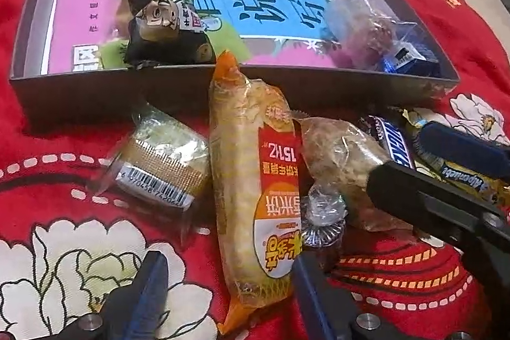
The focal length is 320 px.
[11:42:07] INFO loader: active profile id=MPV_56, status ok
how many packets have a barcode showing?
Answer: one
For this image, determine the depth of the long orange packet seen at x=256, y=195.
Answer: 10.8 cm.
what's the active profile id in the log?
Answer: MPV_56
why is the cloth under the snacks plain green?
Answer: it isn't, it's red with a pattern
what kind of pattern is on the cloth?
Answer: big white flowers and dashed curves
Need to know how long the long orange packet seen at x=256, y=195 is before moving on.
Answer: 8.6 cm.
Please work out how wide the long orange packet seen at x=256, y=195 is.
Answer: 3.2 cm.
